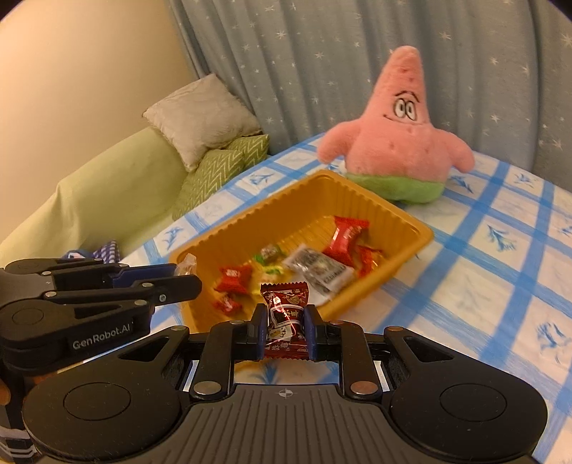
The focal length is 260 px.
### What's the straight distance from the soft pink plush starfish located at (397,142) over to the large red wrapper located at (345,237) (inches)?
I'd say 5.8 inches.

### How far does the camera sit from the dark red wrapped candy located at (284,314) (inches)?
5.5 inches.

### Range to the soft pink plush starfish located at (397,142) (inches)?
That's 12.3 inches.

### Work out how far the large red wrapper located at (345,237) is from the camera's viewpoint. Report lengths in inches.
Close to 13.1 inches.

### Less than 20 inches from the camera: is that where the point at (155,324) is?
Yes

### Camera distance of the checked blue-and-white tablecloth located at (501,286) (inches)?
Roughly 9.6 inches.

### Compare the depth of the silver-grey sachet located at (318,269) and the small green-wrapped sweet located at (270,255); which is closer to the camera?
Pretty sure it's the silver-grey sachet.

